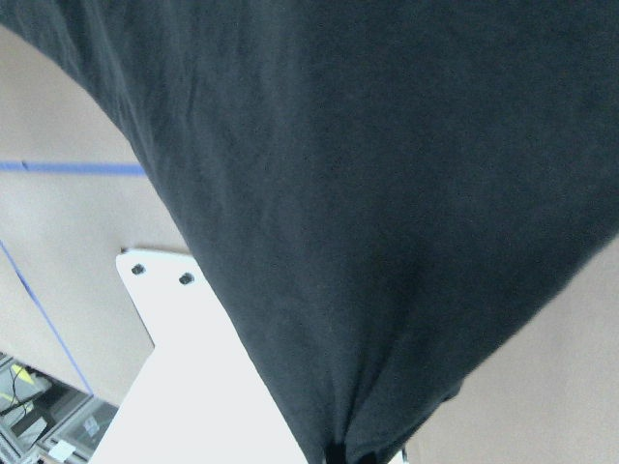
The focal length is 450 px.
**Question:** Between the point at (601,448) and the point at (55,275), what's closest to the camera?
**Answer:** point at (601,448)

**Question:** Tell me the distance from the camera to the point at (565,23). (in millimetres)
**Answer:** 178

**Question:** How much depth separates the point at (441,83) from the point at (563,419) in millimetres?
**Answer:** 72

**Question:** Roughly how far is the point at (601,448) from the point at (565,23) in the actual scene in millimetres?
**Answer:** 246

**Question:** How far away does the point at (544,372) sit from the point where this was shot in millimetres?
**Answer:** 262

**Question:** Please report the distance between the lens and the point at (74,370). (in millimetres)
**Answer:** 676

